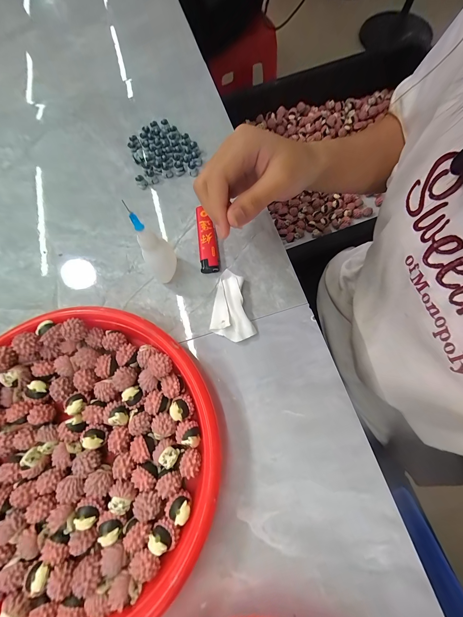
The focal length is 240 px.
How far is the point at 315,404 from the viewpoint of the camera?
0.695 feet

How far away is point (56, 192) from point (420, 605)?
50.7cm

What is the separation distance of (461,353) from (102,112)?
49.6 centimetres

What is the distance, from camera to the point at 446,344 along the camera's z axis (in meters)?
0.194

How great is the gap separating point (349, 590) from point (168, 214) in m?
0.362

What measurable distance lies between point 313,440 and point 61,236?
0.329m

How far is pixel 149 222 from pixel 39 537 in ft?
0.946

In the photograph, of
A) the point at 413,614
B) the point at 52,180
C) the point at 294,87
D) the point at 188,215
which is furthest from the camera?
the point at 294,87

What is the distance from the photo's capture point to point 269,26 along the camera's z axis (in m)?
0.913

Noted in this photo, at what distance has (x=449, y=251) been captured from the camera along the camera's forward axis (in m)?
0.185

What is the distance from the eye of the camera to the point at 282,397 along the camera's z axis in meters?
0.214

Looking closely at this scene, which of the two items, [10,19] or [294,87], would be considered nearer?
[10,19]

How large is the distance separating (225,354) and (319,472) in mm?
122

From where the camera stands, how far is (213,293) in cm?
24.7

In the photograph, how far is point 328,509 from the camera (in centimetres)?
18.9

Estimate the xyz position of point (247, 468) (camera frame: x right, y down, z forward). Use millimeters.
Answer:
(13, 131, 200)

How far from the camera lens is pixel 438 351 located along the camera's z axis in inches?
7.96

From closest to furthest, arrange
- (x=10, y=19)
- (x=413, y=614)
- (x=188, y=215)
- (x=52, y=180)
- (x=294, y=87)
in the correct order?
(x=413, y=614), (x=188, y=215), (x=52, y=180), (x=10, y=19), (x=294, y=87)

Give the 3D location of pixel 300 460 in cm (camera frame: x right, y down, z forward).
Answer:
(5.7, 12.5, 20.1)

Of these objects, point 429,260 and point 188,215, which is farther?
point 188,215

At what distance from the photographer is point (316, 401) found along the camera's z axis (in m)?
0.213

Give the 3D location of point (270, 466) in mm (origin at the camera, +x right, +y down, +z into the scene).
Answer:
(32, 130, 200)

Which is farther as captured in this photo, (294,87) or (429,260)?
(294,87)
